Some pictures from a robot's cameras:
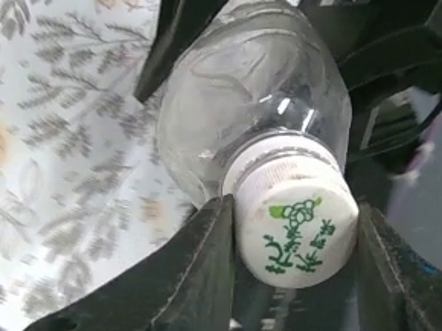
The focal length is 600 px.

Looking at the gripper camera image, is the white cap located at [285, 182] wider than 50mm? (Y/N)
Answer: N
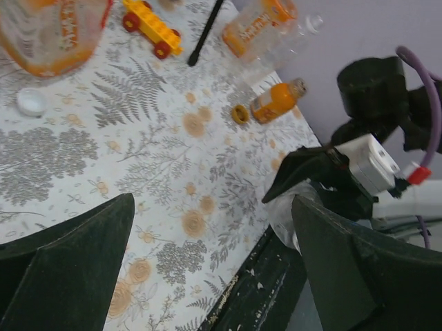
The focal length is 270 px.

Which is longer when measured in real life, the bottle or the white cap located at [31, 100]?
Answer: bottle
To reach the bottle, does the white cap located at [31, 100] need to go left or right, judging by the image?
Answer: right
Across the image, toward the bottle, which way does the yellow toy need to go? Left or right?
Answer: right
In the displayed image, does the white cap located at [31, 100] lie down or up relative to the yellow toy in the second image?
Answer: down
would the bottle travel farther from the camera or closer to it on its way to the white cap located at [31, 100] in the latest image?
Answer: closer
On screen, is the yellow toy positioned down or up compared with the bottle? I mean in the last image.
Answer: up
